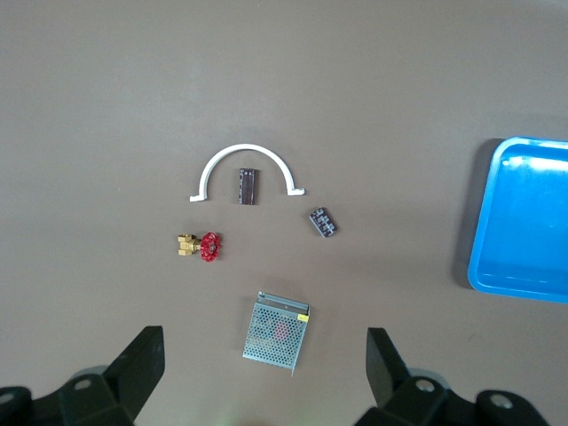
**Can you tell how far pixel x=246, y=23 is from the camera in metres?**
Approximately 0.569 m.

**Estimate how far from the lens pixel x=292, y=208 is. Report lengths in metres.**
Approximately 0.615 m.

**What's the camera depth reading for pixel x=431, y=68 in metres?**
Approximately 0.562 m.

